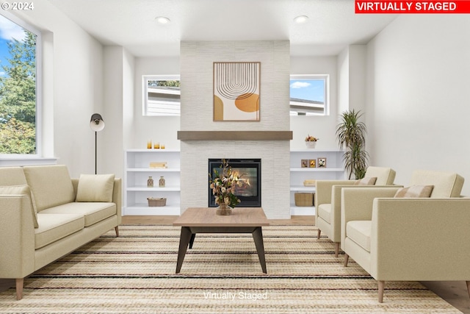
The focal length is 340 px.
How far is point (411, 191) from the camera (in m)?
2.756
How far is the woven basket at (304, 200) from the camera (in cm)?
582.4
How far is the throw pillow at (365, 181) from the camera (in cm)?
373.2
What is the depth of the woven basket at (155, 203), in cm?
590.2
